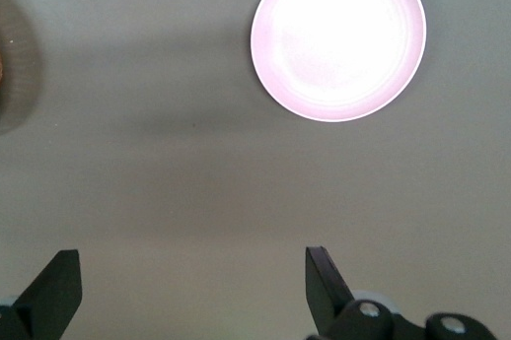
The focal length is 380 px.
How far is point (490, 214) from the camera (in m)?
0.498
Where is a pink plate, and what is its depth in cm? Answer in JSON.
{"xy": [339, 28], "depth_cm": 45.4}
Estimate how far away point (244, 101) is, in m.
0.510
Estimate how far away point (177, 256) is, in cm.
61.2
